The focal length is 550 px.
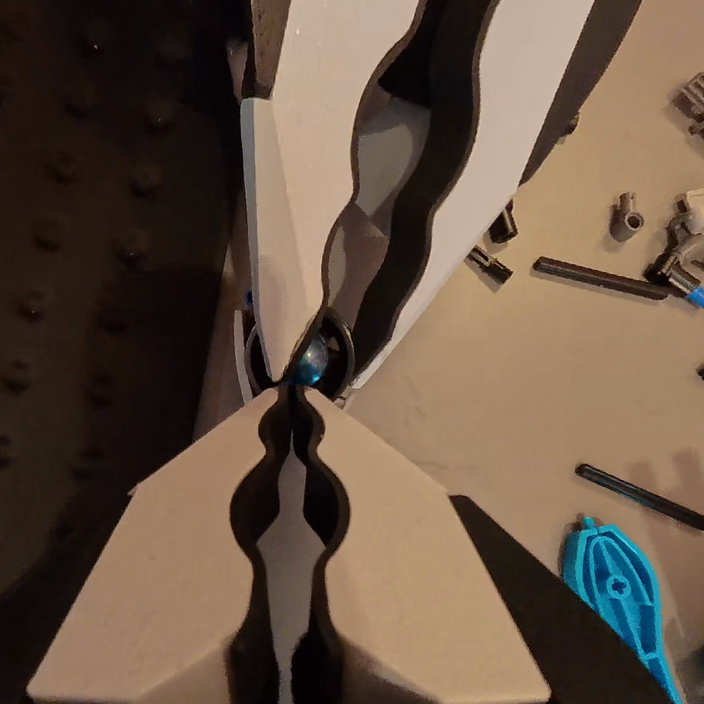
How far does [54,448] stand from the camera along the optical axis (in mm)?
142

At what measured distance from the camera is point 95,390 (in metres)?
0.149

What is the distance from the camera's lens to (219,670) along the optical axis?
61 mm

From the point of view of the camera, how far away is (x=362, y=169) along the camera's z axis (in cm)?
18.2

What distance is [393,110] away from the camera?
0.573 ft

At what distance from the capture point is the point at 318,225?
0.128m

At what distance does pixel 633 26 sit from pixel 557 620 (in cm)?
24.6

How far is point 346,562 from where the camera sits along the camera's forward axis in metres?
0.078

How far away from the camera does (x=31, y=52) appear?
0.176m

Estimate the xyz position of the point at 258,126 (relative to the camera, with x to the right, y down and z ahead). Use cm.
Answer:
(-2.0, -4.3, 11.7)

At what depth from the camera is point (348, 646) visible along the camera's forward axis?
65mm

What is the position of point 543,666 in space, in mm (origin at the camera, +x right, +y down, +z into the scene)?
(23, 39, 65)

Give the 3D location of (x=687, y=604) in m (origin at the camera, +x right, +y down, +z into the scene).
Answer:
(0.109, 0.085, 0.184)
